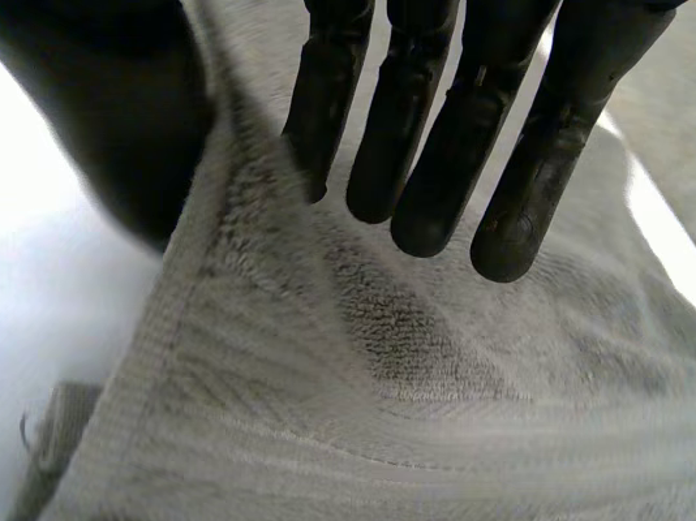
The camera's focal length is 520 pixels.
point (627, 89) range from camera (inches) = 24.0
range to point (660, 151) (inches) = 22.7
depth of point (688, 72) (inches) = 22.1
camera depth of point (666, 46) (inches) = 22.9
point (678, 192) distance to camera (inches) = 22.0
